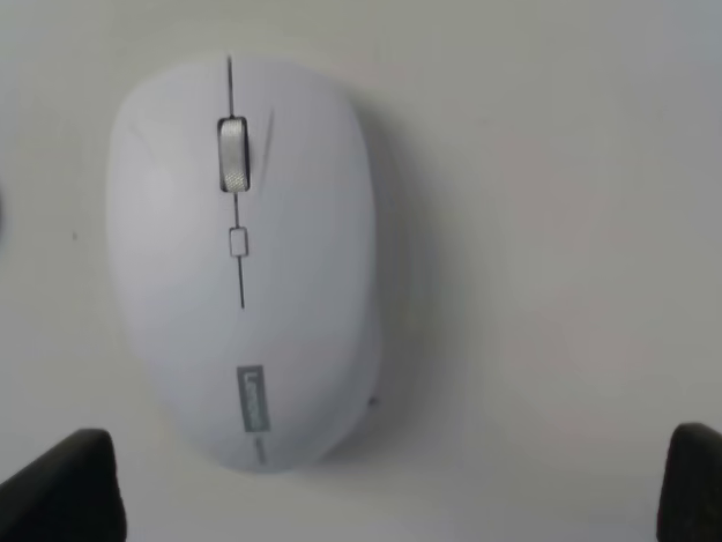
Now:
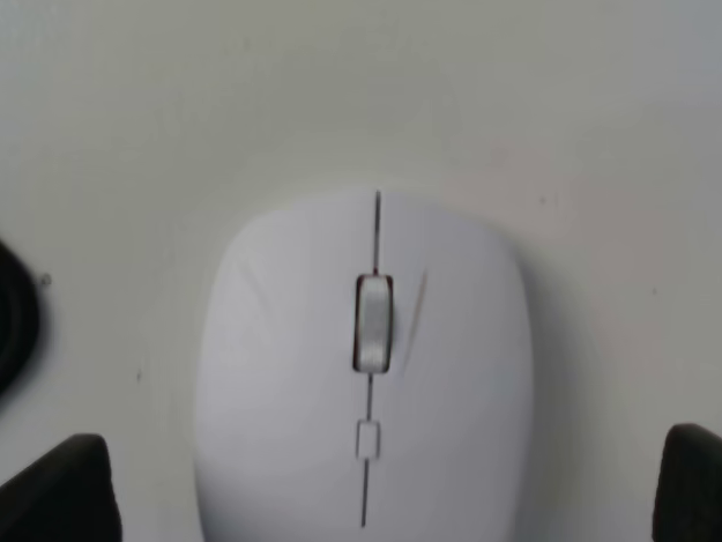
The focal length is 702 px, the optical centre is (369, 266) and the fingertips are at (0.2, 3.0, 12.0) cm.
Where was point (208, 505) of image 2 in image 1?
[128, 312]
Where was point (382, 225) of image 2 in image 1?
[235, 81]
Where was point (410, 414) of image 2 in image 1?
[270, 219]
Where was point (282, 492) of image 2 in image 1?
[178, 291]
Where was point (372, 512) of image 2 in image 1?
[249, 297]
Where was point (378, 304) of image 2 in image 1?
[235, 138]
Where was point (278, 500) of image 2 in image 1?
[177, 297]
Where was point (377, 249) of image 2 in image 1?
[231, 98]
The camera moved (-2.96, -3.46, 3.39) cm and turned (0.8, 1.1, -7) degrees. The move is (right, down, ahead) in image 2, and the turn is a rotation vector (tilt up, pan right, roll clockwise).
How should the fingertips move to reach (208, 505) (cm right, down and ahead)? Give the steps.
Match in image 1: (128, 312)
Lens distortion: small
Corrected for the turn = (128, 312) rotated by (-0.8, -1.1, 7) degrees = (108, 291)
Parallax in y = 291 − 505 = -214 px
Pixels from centre = 291 − 266 = 25 px
Depth = (focal length × move down − pixels from centre × move ahead) / parallax = (702 × (-3.46) − 25 × 3.39) / (-214) = (-2428.92 − 84.75) / (-214) = -2513.67 / (-214) = 11.7 cm
Right of the camera = (x − centre x) × depth / focal length = (208 − 369) × 11.7 / 702 = -2.7 cm
Down from the camera = (y − centre y) × depth / focal length = (505 − 266) × 11.7 / 702 = 4.0 cm
From the fingertips = (right, down, depth) − fingertips = (-2.7, 4.0, 11.7) − (0.2, 3.0, 12.0) = (-2.9, 1.0, -0.3) cm
Between the fingers? maybe
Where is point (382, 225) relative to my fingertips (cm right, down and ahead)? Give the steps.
Match in image 1: (235, 81)
Lens distortion: small
Corrected for the turn = (235, 81) rotated by (-0.8, -1.1, 7) degrees = (245, 75)
Parallax in y = 75 − 225 = -150 px
Pixels from centre = 75 − 266 = -191 px
Depth = (focal length × move down − pixels from centre × move ahead) / parallax = (702 × (-3.46) − (-191) × 3.39) / (-150) = (-2428.92 − (-647.49)) / (-150) = -1781.43 / (-150) = 11.9 cm
Right of the camera = (x − centre x) × depth / focal length = (382 − 369) × 11.9 / 702 = 0.2 cm
Down from the camera = (y − centre y) × depth / focal length = (225 − 266) × 11.9 / 702 = -0.7 cm
From the fingertips = (right, down, depth) − fingertips = (0.2, -0.7, 11.9) − (0.2, 3.0, 12.0) = (0.0, -3.7, -0.1) cm
Between the fingers? no
